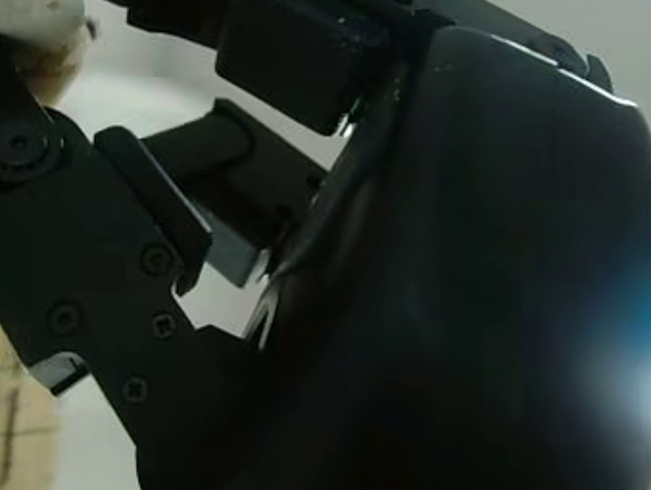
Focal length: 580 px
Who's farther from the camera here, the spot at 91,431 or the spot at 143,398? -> The spot at 91,431 is further.
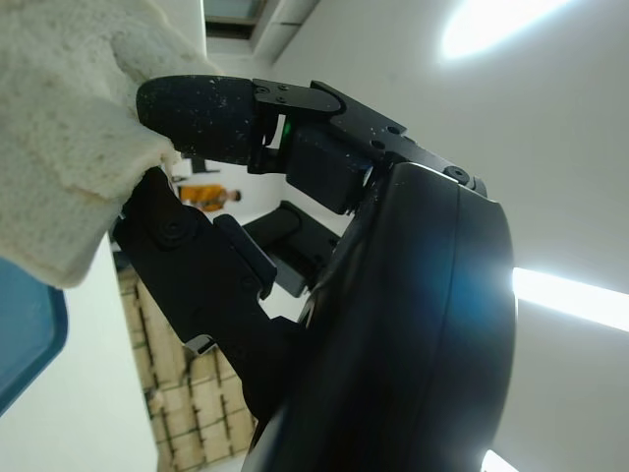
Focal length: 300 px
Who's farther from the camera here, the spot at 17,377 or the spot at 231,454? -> The spot at 231,454 is further.
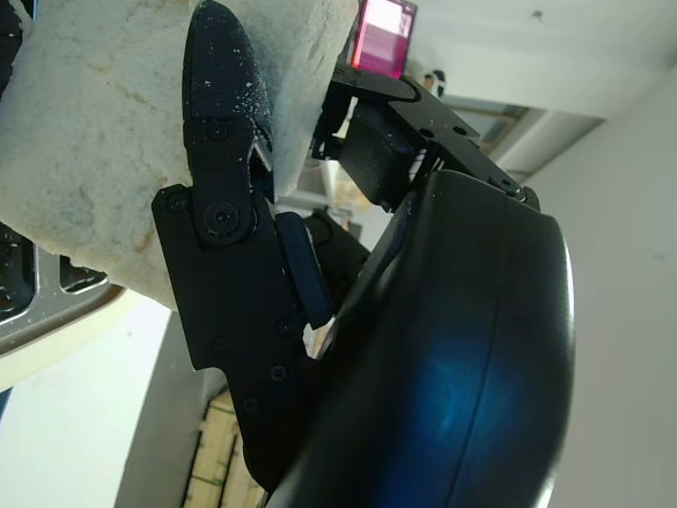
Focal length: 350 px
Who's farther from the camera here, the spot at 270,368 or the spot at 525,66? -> The spot at 525,66 is further.
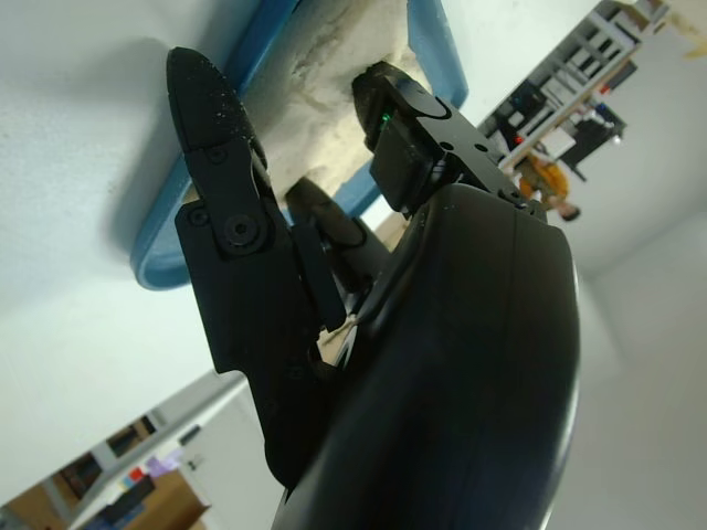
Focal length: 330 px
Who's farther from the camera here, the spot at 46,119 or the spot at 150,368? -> The spot at 150,368 is further.
